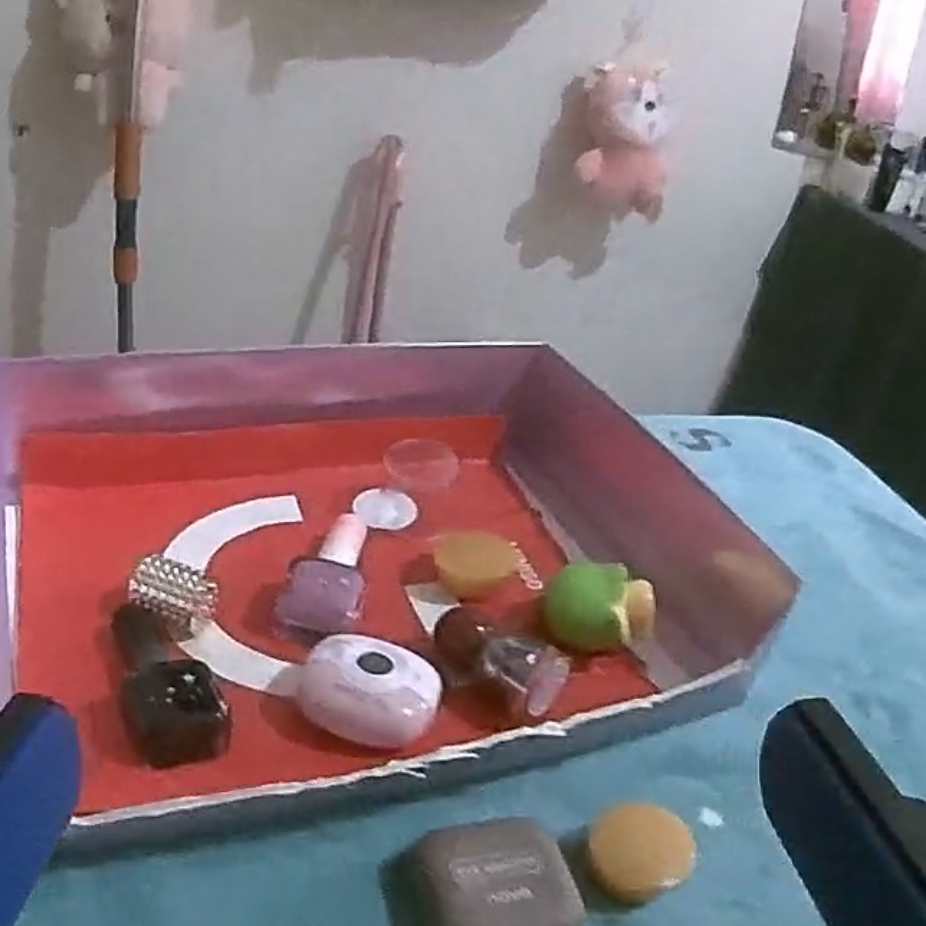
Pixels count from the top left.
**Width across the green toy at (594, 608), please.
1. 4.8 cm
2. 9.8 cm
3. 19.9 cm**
1. 4.8 cm

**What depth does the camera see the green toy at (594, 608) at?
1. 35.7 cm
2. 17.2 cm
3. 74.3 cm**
1. 35.7 cm

